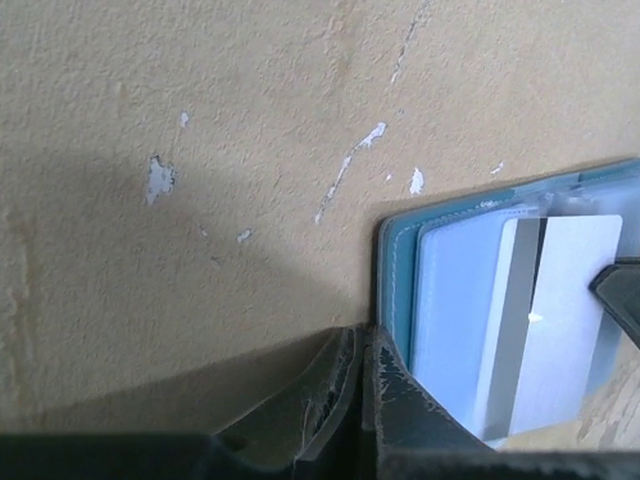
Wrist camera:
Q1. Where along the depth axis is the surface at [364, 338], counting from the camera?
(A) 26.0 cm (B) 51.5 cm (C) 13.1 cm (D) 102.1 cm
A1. C

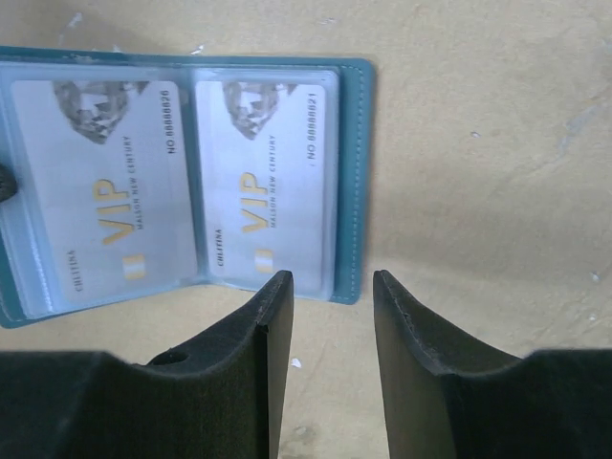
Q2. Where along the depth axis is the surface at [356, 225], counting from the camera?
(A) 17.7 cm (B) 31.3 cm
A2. A

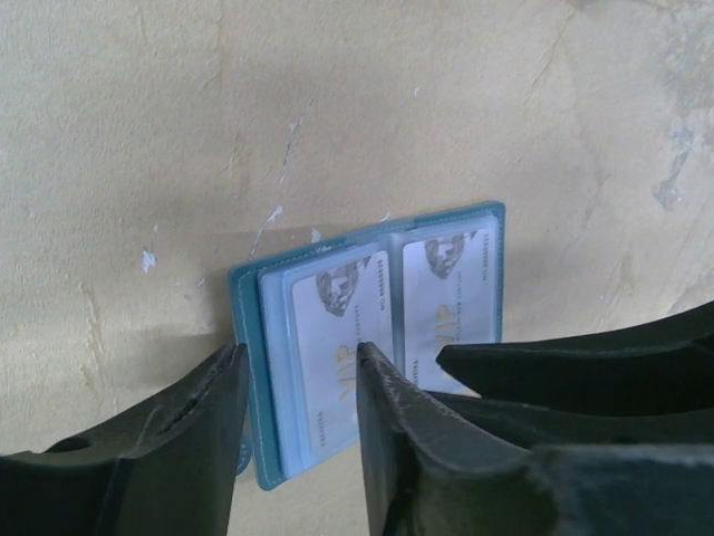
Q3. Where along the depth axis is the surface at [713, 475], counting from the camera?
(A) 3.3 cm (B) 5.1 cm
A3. A

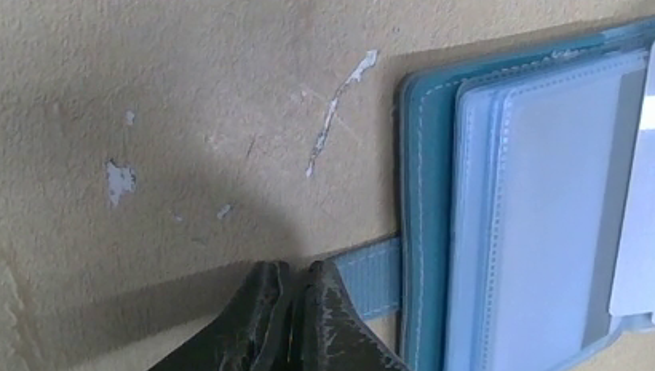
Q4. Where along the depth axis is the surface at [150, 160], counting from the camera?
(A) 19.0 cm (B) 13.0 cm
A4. B

